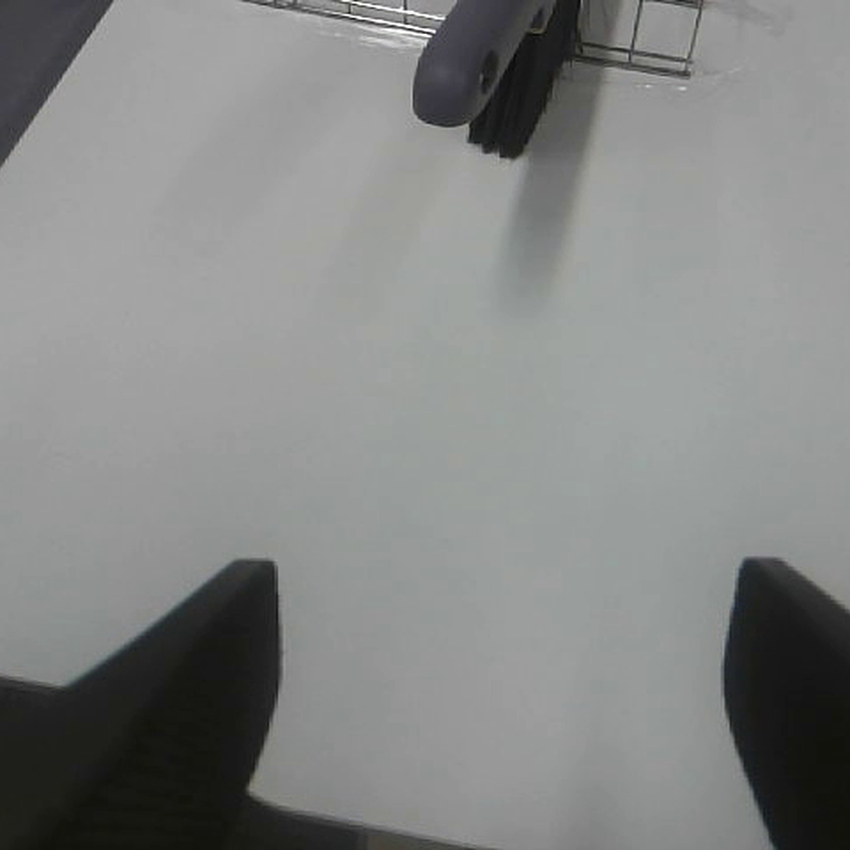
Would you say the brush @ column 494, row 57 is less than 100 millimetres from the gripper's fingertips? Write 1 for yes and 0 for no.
0
